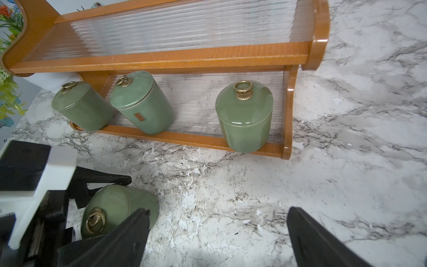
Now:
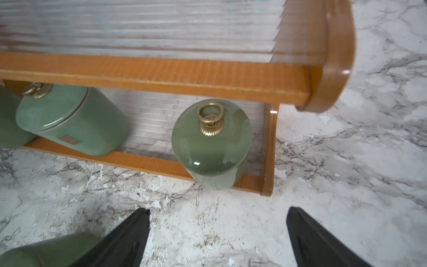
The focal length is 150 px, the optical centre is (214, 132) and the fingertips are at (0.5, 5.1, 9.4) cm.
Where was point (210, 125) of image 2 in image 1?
[243, 93]
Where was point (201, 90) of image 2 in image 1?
[242, 60]
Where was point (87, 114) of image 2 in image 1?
[151, 99]
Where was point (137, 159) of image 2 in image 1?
[181, 135]
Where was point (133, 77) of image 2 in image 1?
[201, 58]
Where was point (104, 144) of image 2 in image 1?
[158, 124]
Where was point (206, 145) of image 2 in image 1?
[240, 107]
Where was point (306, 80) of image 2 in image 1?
[306, 48]
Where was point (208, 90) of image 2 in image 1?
[247, 59]
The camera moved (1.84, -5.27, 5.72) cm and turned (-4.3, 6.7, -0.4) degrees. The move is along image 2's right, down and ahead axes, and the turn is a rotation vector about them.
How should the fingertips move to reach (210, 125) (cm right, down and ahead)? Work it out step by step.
Match in image 1: (243, 93)
Lens distortion: small, but non-square pixels can throw off triangulation
Depth by eye ≈ 12.8 cm
Right of the camera = (x − centre x) × depth / focal length = (210 − 214) × 12.8 / 150 = -0.3 cm
Down from the camera = (y − centre y) × depth / focal length = (125 − 132) × 12.8 / 150 = -0.6 cm
Offset = (right, down, depth) − fingertips = (-0.3, -0.6, 12.8) − (0.5, 5.1, 9.4) = (-0.8, -5.7, 3.4) cm
Between the fingers? no
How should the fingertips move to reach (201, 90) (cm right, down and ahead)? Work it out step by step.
Match in image 1: (242, 60)
Lens distortion: small, but non-square pixels can throw off triangulation
Depth by eye ≈ 8.5 cm
Right of the camera ≈ -0.8 cm
Down from the camera ≈ -2.2 cm
Offset = (right, down, depth) − fingertips = (-0.8, -2.2, 8.5) − (0.5, 5.1, 9.4) = (-1.3, -7.3, -0.9) cm
Between the fingers? no
